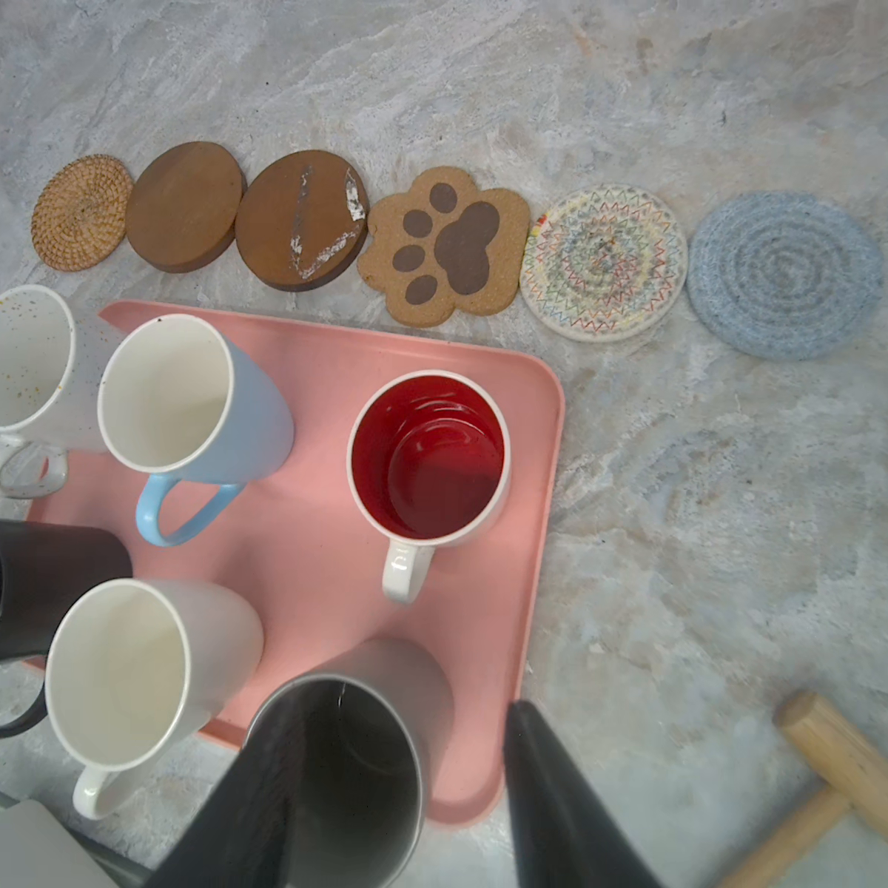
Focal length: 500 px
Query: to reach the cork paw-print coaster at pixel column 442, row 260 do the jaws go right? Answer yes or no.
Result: yes
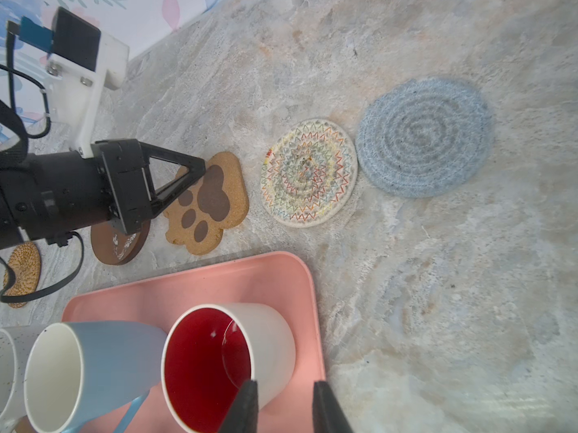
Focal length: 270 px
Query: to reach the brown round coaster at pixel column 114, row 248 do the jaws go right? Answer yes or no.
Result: no
